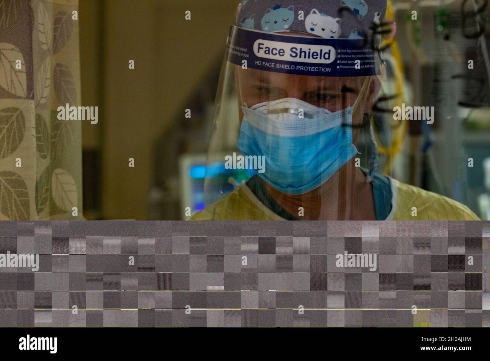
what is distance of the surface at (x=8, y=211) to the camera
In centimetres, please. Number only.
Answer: 96.0
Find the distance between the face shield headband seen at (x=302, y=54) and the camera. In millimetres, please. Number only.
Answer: 935
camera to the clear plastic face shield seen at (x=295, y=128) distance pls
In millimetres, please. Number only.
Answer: 938
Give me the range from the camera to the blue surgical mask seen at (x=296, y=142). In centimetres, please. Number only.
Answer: 94.1
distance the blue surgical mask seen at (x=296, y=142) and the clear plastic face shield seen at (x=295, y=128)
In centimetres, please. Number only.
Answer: 1.7
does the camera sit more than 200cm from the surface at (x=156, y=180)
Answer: No
